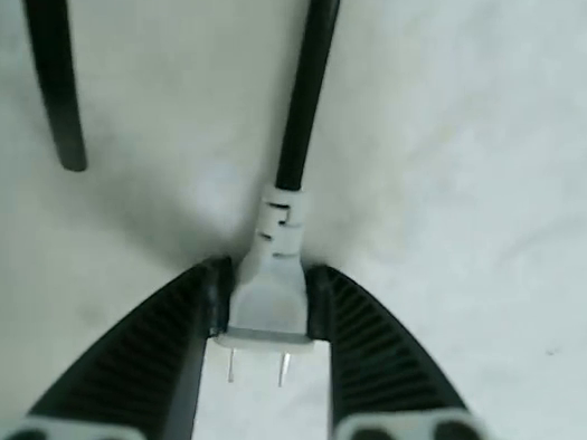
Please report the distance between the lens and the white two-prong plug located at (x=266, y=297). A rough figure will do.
About 126 millimetres.

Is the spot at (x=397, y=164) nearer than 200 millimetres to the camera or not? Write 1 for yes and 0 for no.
1

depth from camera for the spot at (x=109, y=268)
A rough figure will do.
Approximately 134 millimetres.

